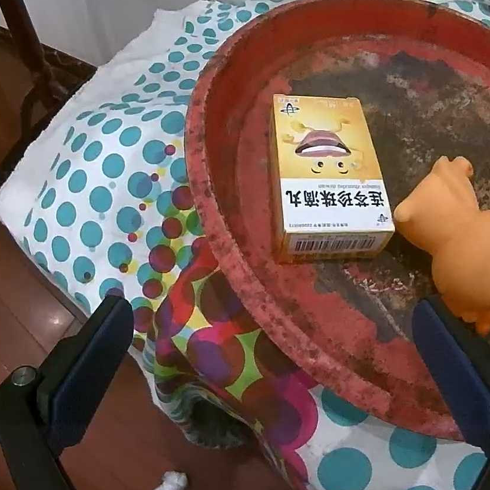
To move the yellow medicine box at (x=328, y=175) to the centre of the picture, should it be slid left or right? left
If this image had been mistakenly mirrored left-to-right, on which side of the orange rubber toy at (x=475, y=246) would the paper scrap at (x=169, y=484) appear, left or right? right
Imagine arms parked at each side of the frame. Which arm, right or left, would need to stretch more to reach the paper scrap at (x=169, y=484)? right
